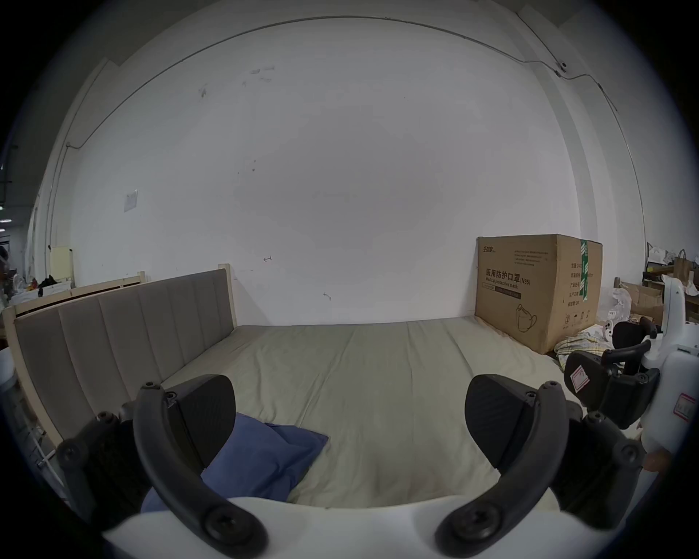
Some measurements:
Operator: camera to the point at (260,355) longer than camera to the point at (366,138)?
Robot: No.
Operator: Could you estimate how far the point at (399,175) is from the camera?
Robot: 104.8 centimetres.
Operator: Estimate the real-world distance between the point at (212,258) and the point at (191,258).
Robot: 17.8 centimetres.
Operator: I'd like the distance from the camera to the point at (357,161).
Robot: 103.3 centimetres.
